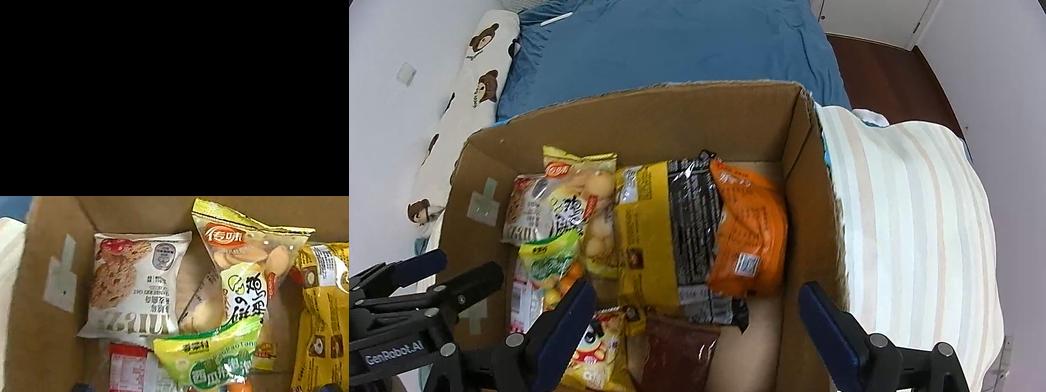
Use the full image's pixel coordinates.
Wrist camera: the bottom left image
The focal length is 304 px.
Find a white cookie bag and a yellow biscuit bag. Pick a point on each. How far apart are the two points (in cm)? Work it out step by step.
White cookie bag: pixel (137, 285), depth ≈ 21.9 cm
Yellow biscuit bag: pixel (247, 258), depth ≈ 20.4 cm
Difference across the image ≈ 8.1 cm
Depth difference = 21.9 - 20.4 = 1.5 cm
Total distance = √(difference across the image² + depth difference²) = √(8.1² + 1.5²) = 8.2 cm
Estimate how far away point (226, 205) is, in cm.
20.4
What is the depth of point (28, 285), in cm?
15.0
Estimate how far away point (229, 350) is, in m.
0.20
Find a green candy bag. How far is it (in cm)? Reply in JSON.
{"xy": [213, 376], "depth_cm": 20.4}
